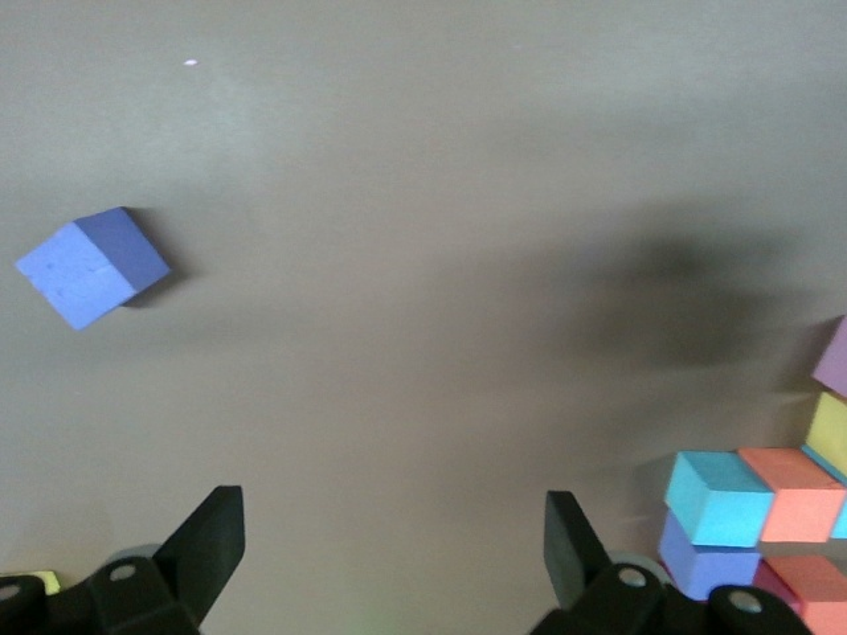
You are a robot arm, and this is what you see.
(1) Measure how far the purple block at 698,569 sits above or below the gripper's centerline in the wrist view. Report lengths in centimetres.
Solution: down by 19.1 cm
(2) How far does the camera sit from the orange block at 810,496 in centimetres?
Solution: around 44.1 cm
(3) At what distance from the camera does the purple block at 698,569 appear in centimetres?
Solution: around 46.9 cm
